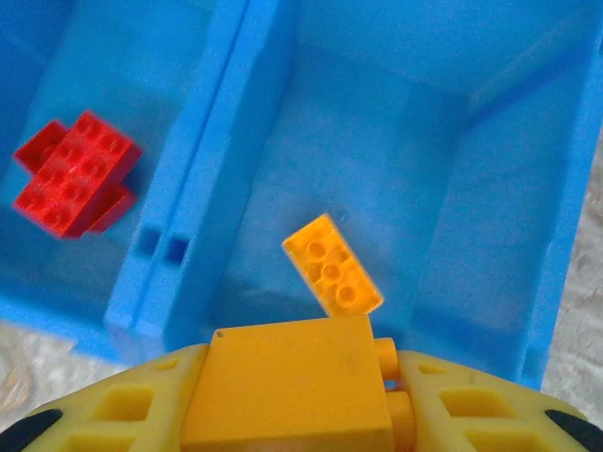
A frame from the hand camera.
the yellow-orange brick at (284, 398) distance from viewpoint: 0.071 m
point (459, 9) depth value: 0.193 m
camera depth of point (32, 149): 0.223 m
distance from camera to point (420, 131): 0.264 m
line length point (420, 131) to the yellow-orange brick at (284, 398): 0.232 m
point (32, 149) → point (459, 9) length: 0.250 m
range to point (205, 245): 0.161 m
distance camera to point (59, 140): 0.226 m
